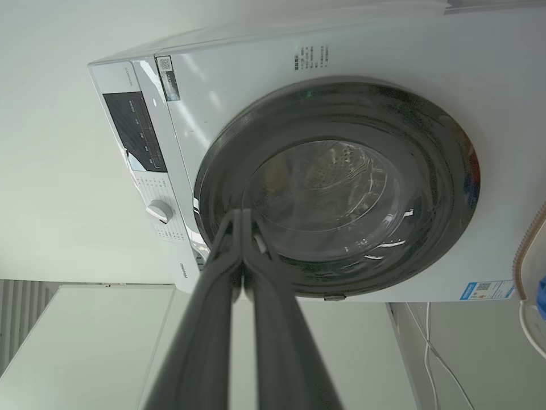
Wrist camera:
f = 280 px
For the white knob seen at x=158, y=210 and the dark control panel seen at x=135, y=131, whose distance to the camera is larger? The white knob
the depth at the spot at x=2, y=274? Around 167.2 cm
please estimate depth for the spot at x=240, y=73 Around 40.9 cm
